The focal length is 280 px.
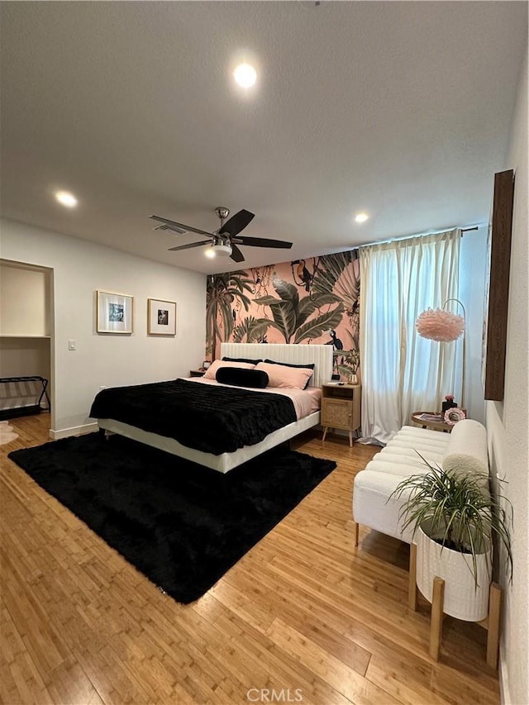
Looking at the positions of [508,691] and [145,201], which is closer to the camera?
[508,691]

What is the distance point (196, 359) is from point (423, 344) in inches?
158

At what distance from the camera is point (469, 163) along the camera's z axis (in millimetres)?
2037

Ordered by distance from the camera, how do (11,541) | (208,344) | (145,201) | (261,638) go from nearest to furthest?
(261,638) → (11,541) → (145,201) → (208,344)

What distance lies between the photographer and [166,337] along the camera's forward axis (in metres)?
5.07

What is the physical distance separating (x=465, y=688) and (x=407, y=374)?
280 centimetres

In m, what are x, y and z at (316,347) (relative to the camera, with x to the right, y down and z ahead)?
(0.78, -0.07, 4.21)

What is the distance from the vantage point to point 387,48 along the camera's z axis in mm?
1246

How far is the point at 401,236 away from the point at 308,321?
1.68 meters

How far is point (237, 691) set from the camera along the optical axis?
1.05 meters

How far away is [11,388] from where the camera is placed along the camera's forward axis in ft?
15.9

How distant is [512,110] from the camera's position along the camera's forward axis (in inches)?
61.2

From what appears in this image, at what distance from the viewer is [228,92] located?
58.7 inches

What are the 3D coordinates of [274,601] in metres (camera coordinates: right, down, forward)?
(0.05, 1.27, 1.43)

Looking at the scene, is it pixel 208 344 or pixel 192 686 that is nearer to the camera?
pixel 192 686

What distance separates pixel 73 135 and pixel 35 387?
4871mm

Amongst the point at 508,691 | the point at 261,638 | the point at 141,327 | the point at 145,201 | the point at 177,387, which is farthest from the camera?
the point at 141,327

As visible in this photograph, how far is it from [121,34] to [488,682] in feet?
10.0

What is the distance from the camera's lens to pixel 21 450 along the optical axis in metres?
3.21

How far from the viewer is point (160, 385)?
395 cm

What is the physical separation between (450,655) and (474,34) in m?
2.63

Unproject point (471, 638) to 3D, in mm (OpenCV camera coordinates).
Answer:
(933, 1289, 1263)
